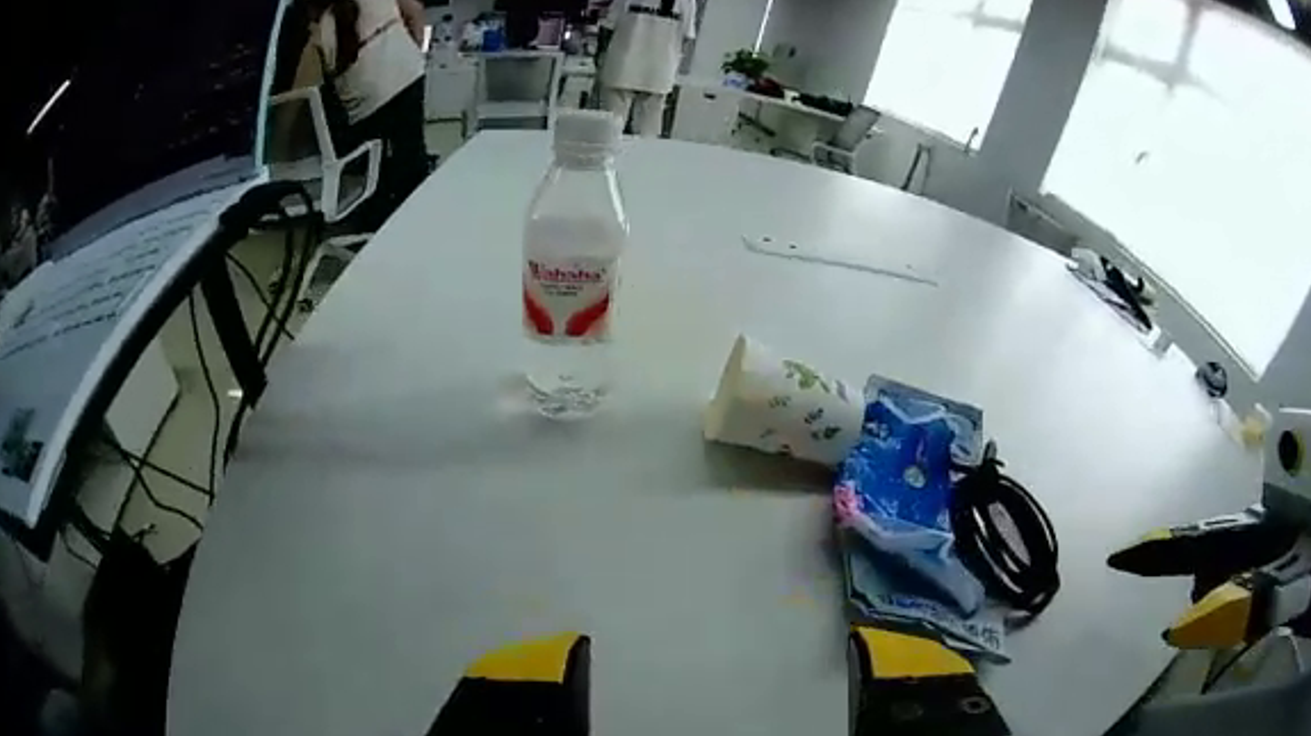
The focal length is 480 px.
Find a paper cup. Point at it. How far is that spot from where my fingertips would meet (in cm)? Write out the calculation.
Where the fingertips would meet: pixel (709, 612), depth: about 12.4 cm
Paper cup: pixel (778, 406), depth: about 25.6 cm
Ahead = object depth - fingertip depth = 25.6 - 12.4 = 13.2 cm
Right of the fingertips: about 3.4 cm
Down from the fingertips: about -6.1 cm
Straight-line distance = sqrt(ahead^2 + right^2 + down^2) = sqrt(13.2^2 + 3.4^2 + (-6.1)^2) = 14.9 cm
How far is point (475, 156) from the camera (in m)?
0.657
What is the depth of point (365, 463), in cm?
22.5
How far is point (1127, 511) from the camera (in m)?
0.356
